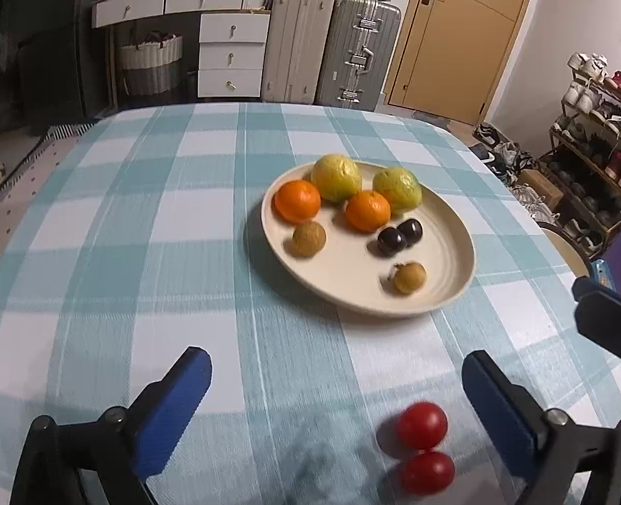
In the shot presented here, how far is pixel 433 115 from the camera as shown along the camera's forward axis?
2.455 meters

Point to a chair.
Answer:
[566, 254]

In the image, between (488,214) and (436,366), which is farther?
(488,214)

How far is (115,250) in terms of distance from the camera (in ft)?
0.878

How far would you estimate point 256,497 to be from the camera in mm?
147

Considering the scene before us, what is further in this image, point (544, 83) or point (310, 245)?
point (544, 83)

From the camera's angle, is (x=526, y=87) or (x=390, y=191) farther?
(x=526, y=87)

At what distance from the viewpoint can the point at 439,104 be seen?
2.391m

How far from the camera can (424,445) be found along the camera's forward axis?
0.163 metres

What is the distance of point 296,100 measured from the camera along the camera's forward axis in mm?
1841

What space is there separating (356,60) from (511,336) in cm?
185.3

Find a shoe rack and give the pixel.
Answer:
[607,149]

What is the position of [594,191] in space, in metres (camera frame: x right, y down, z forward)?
(1.736, -0.407, 1.241)

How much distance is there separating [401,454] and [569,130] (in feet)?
7.064

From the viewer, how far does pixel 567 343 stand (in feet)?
0.854

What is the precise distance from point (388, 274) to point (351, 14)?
1772 millimetres

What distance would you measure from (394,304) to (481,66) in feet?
9.564

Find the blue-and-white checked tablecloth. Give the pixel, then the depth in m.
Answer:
(145,249), 0.275 m

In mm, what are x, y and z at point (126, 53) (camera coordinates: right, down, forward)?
(-1155, -1213, 1315)

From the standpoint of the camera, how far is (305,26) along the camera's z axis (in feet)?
4.790

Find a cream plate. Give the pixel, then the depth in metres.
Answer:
[461, 254], 0.308 metres
